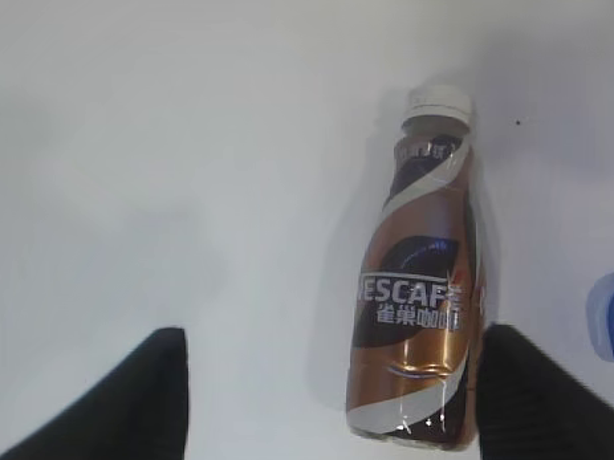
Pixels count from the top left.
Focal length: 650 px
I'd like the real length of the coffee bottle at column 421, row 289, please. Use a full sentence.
From one end to the other, the coffee bottle at column 421, row 289 is roughly 0.161 metres.

